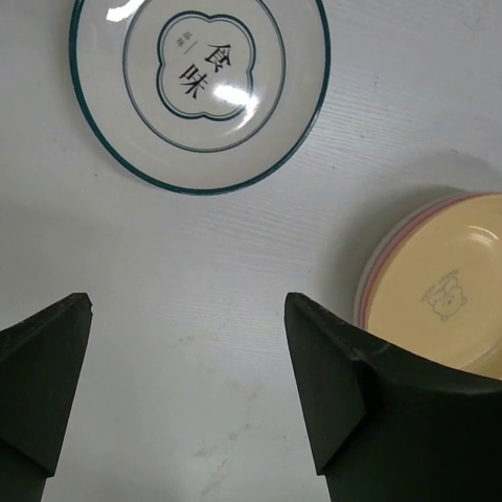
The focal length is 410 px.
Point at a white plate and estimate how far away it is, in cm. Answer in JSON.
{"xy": [201, 93], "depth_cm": 29.6}
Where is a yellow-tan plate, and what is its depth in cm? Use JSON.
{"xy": [452, 293], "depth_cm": 37.2}
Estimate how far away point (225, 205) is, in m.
0.33
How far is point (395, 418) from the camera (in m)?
0.07
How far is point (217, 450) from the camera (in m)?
0.41
